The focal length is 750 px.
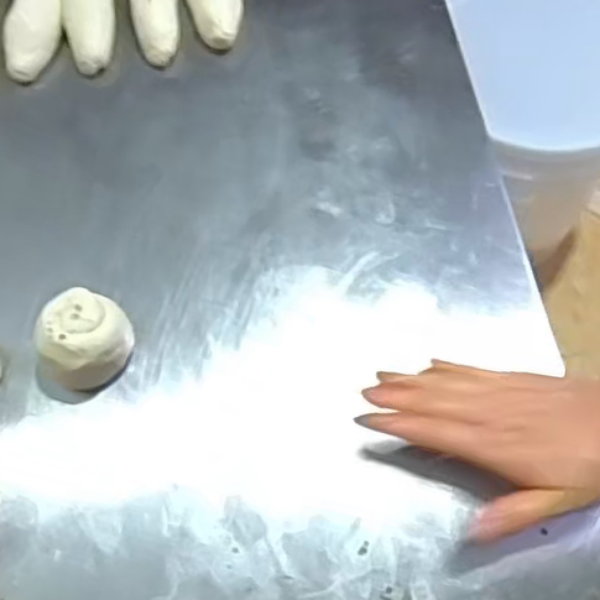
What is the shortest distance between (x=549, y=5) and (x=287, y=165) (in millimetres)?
704

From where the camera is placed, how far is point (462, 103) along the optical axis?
1.947ft

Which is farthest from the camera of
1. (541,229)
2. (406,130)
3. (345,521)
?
(541,229)

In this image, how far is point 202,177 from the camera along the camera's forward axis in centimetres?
57.7

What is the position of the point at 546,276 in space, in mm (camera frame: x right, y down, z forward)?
(445, -43, 1364)

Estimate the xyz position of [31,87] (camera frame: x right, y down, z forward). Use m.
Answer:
(-0.227, -0.180, 0.625)

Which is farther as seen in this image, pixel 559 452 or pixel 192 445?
pixel 192 445

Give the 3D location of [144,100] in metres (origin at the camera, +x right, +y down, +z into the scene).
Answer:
(-0.131, -0.168, 0.624)

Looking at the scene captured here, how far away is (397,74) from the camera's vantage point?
0.61 metres

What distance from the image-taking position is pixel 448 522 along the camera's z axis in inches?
18.74

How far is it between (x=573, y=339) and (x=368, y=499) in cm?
93.6

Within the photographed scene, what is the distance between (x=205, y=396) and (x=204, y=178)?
0.555 feet

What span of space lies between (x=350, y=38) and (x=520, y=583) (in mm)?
439

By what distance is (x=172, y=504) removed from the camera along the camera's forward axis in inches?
19.32

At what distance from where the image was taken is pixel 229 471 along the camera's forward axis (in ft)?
1.64

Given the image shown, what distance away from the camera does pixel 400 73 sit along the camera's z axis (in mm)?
611

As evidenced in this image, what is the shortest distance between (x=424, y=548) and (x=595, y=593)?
0.10 metres

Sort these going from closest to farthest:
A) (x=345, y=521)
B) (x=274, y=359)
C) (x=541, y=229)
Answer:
(x=345, y=521) → (x=274, y=359) → (x=541, y=229)

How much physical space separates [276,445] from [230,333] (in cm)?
8.9

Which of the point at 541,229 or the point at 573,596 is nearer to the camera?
the point at 573,596

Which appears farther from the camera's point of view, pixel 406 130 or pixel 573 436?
pixel 406 130

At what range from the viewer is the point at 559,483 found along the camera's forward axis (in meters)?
0.44

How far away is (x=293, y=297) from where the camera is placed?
0.55 metres
